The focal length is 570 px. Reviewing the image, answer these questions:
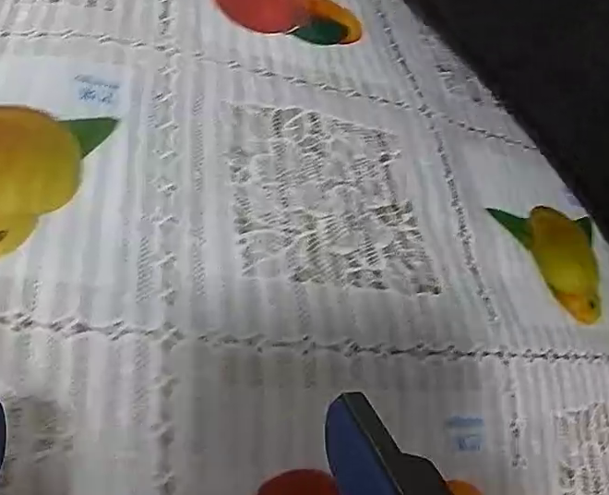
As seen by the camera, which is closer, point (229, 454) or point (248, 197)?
point (229, 454)

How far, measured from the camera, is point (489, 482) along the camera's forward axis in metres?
0.160

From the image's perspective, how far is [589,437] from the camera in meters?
0.183

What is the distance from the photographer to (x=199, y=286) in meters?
0.155

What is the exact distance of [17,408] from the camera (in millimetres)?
117

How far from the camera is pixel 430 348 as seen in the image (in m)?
0.176

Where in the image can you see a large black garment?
(581, 56)

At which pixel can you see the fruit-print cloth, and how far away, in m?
(83, 259), 0.145 m

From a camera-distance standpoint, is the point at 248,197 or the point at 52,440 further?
the point at 248,197

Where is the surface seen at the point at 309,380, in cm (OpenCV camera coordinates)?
(0.2, 3.6, 15.3)

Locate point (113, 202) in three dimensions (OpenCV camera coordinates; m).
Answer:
(-0.055, -0.013, 0.158)

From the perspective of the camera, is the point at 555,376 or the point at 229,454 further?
the point at 555,376

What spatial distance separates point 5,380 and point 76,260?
0.039 metres

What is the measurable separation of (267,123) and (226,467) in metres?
0.120

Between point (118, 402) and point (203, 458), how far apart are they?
2.5 cm

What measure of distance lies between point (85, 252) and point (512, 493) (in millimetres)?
150

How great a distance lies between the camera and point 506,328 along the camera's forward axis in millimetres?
193

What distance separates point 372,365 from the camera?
164 millimetres

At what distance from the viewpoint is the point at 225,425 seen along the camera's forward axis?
0.138m
